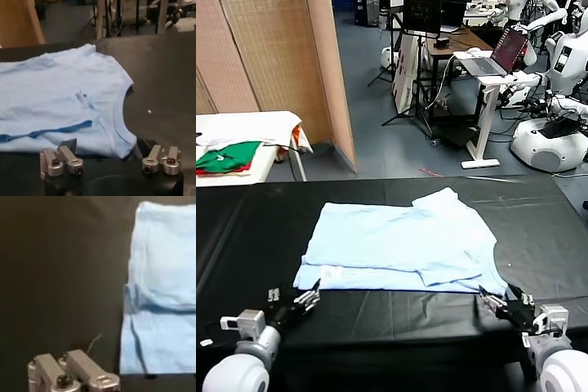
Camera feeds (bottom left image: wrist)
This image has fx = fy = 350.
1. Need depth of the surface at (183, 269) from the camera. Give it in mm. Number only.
334
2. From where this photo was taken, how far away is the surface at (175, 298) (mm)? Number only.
296
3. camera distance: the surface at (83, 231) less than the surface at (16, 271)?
no
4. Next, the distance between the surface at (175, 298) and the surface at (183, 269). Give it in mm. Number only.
50
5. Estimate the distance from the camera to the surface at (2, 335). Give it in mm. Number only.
275
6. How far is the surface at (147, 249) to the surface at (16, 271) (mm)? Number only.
136
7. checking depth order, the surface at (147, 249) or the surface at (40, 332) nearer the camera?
surface at (40, 332)
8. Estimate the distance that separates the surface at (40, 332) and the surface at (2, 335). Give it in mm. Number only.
27
